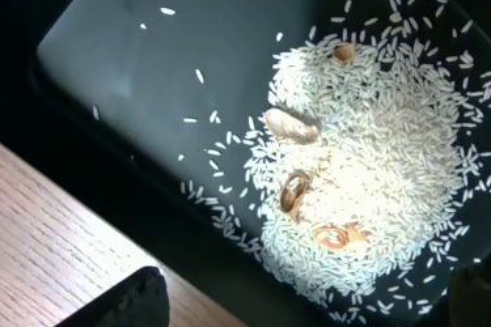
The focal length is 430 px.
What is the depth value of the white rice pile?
Depth: 216 millimeters.
